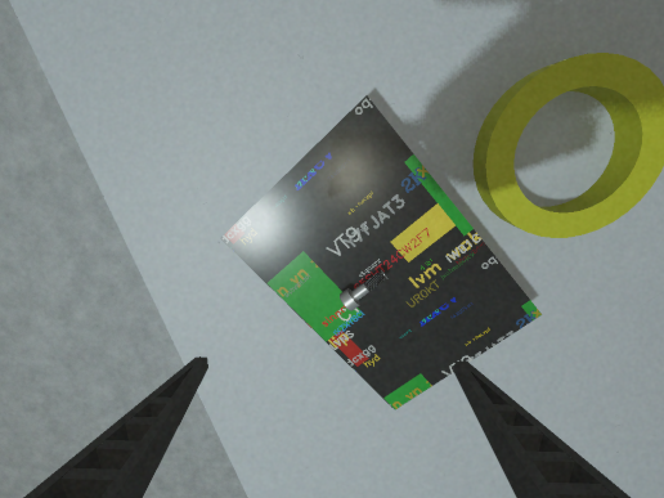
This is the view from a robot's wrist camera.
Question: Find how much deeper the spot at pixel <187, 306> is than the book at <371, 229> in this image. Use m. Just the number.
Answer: 0.047

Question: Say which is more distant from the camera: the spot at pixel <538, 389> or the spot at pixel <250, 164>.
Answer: spot at pixel <538, 389>

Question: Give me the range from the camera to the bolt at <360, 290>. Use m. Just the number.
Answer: 0.255

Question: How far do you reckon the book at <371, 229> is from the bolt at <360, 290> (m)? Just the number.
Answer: 0.043

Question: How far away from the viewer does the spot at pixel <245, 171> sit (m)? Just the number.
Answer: 0.269

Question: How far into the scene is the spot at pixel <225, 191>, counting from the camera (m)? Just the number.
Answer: 0.273

